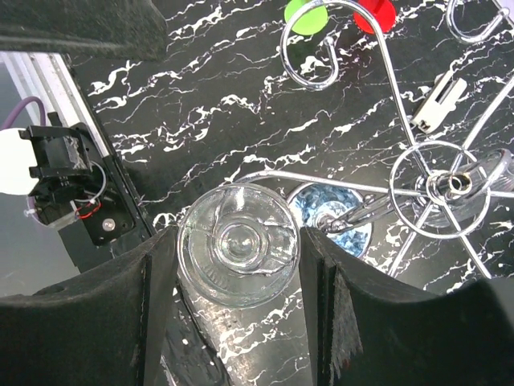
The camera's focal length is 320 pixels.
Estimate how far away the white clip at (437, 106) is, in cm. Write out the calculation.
True span ≈ 9.3 cm
Opposite edges: (423, 130), (453, 81)
Span in the image = √((453 − 423)² + (130 − 81)²) = 57 px
Depth = focal length × true span ÷ span in the image = 320 × 9.3 ÷ 57 = 52.2 cm
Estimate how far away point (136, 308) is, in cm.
8.5
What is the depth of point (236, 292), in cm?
13.8
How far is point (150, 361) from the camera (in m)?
0.097
